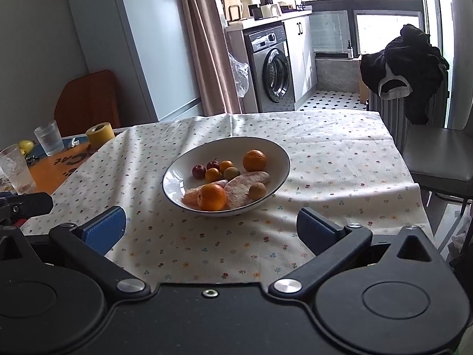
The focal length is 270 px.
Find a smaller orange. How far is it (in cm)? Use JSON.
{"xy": [213, 176], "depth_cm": 44.3}
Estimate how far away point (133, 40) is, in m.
1.097
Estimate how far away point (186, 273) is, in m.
0.298
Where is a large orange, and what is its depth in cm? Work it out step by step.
Location: (211, 200)
Edge pixels: (197, 197), (226, 197)
Span in pixels = 226 - 197 = 29 px
True span ≈ 4.0 cm
Depth = focal length * true span / span in pixels = 270 * 4.0 / 29 = 37.2 cm
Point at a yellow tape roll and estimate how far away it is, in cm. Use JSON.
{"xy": [99, 133], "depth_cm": 71.6}
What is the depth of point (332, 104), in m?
2.394
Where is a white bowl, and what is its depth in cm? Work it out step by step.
Location: (177, 180)
Edge pixels: (163, 190), (290, 164)
Span in pixels = sqrt((290 - 163)^2 + (190 - 164)^2) = 130 px
True span ≈ 20.0 cm
Depth = focal length * true span / span in pixels = 270 * 20.0 / 130 = 41.5 cm
